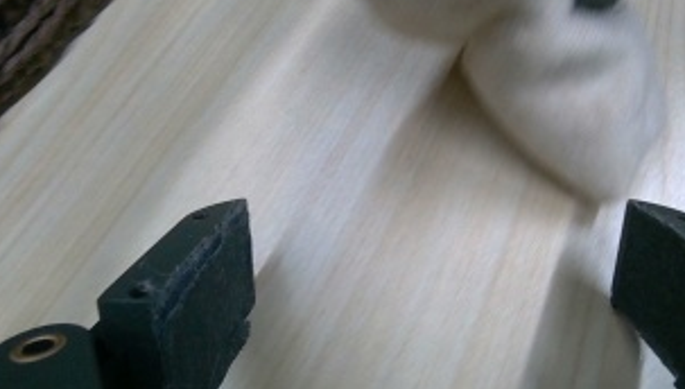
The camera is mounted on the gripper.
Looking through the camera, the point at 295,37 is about 5in away.
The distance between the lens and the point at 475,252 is 4in.
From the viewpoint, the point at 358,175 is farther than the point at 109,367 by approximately 2in.
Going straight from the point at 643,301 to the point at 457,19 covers 2in.
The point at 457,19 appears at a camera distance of 3in.
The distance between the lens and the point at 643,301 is 3in.
